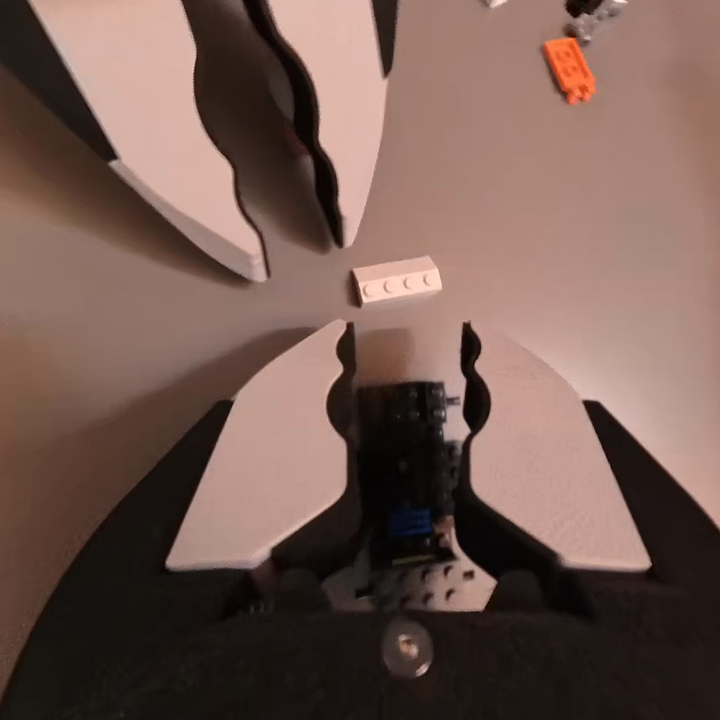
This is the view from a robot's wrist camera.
am i right that the spot at pixel column 315, row 79 is further from camera than the spot at pixel column 374, row 233
Return a boolean.
False
am i right that the spot at pixel column 114, row 547 is further from camera than the spot at pixel column 626, row 62
Return a boolean.
False
am i right that the spot at pixel column 293, row 679 is further from camera than the spot at pixel column 266, row 199
Return a boolean.
False
distance from the spot at pixel column 315, row 79 to the spot at pixel column 547, row 650? Roughly is fine. Tell me briefly.
Around 5 in.
